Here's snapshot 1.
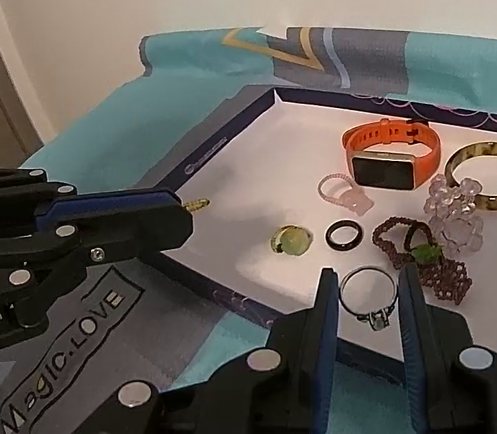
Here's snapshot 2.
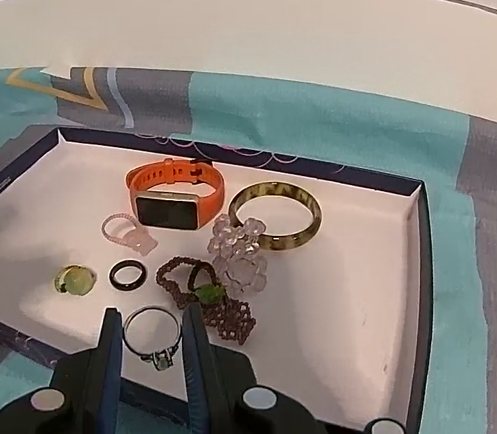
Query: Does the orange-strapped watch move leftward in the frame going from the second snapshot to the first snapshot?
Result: no
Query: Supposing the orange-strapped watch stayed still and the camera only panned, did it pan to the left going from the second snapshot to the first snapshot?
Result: yes
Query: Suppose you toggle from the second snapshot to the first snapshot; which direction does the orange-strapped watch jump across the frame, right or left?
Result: right
